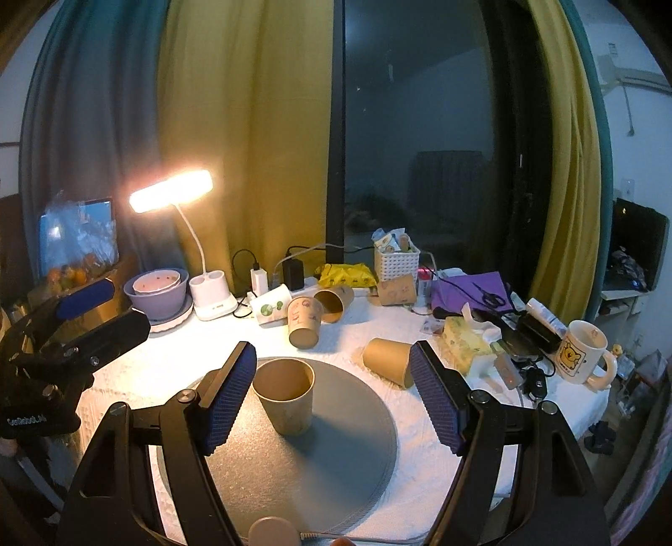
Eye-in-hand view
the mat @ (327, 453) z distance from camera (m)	0.252
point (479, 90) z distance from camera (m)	0.750
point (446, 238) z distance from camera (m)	0.954
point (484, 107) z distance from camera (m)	0.788
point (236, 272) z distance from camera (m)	0.598
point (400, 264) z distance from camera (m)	0.598
